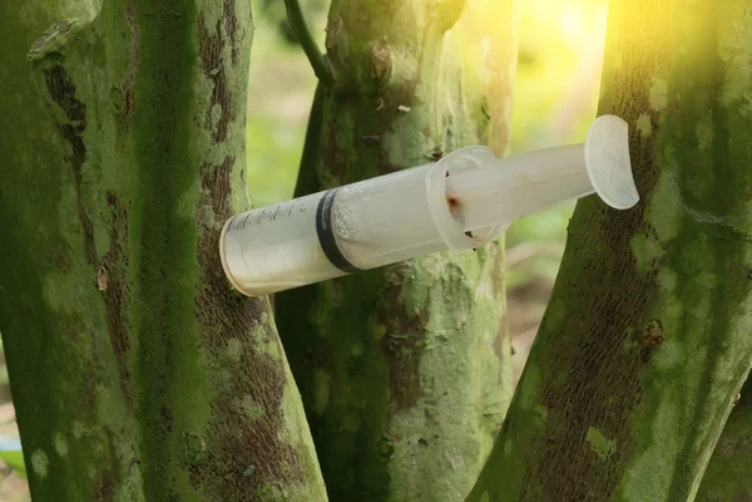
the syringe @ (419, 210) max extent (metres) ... 0.125
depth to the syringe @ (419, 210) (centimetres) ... 45.8
